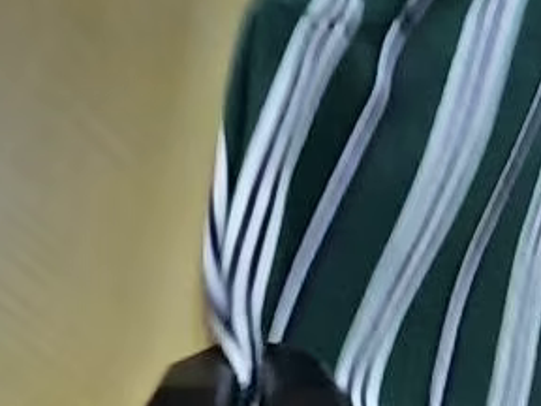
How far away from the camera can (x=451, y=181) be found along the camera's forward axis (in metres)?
0.155

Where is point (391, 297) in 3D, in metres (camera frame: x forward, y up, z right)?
(0.140, -0.023, 0.029)

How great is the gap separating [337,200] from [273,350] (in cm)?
5.8

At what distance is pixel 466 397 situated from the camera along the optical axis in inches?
5.89

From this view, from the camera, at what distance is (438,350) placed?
146 millimetres

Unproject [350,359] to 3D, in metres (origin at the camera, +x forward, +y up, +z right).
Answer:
(0.131, -0.036, 0.019)

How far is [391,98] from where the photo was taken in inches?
5.82

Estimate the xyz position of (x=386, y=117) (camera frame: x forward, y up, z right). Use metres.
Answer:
(0.146, 0.019, 0.026)

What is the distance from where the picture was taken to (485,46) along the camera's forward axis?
168 mm

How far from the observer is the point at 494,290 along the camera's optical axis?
159mm

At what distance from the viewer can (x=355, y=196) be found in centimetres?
13.7

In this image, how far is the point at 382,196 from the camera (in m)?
0.142

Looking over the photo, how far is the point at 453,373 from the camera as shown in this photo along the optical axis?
14.8 centimetres
